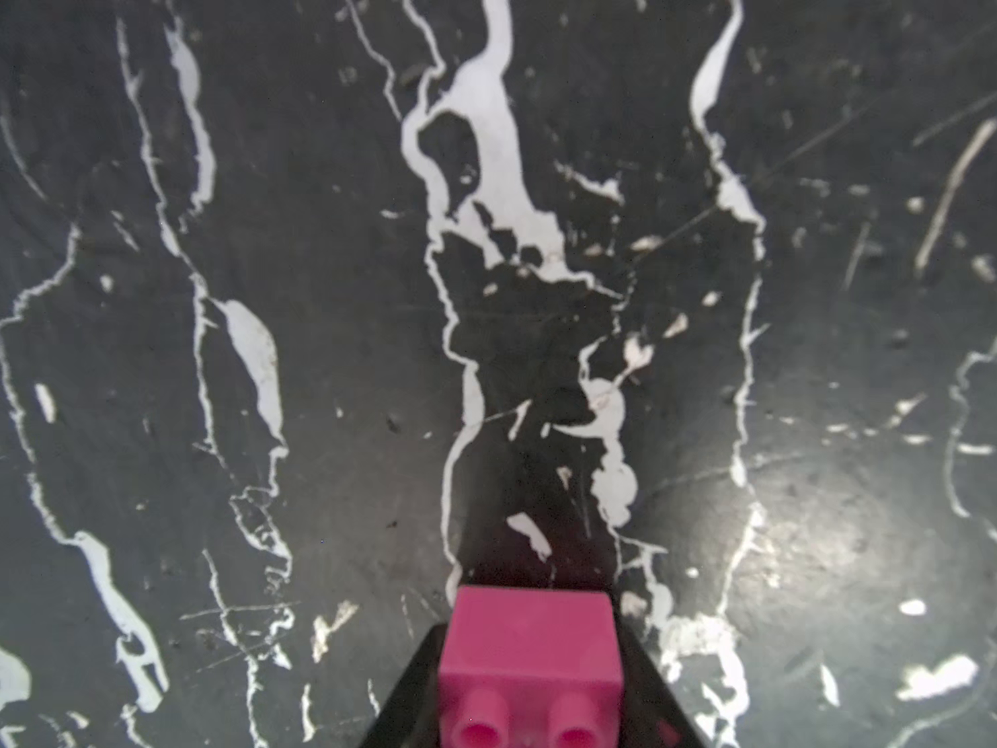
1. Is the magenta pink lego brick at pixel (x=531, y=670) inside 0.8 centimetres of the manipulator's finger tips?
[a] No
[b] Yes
a
